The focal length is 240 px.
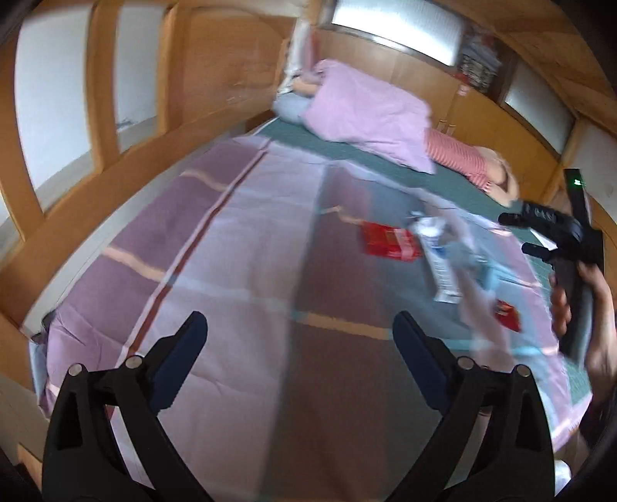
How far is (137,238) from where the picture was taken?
0.871ft

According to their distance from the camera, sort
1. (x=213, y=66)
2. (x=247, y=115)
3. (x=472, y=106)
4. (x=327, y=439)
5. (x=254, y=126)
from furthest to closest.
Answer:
(x=472, y=106) → (x=254, y=126) → (x=247, y=115) → (x=213, y=66) → (x=327, y=439)

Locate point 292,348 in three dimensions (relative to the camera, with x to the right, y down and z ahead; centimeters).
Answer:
(-0.6, 10.2, 22.6)

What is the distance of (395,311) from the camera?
28.5 cm

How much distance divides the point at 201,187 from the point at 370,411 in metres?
0.41

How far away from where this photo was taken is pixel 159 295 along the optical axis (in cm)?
23.1

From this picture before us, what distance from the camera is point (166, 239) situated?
0.28 m

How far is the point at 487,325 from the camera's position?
29.1 cm

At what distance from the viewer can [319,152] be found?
0.61 meters

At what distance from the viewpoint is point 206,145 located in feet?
1.55

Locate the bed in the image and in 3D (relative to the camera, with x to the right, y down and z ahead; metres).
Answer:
(239, 247), at (-0.078, -0.001, 0.309)

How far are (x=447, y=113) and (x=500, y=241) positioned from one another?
91.7 cm

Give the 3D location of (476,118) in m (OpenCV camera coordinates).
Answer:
(1.042, -0.758, 0.939)

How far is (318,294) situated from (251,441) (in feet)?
0.60

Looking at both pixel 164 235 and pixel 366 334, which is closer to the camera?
pixel 366 334

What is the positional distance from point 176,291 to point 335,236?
24.2 centimetres

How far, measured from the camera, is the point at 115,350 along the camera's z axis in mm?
170
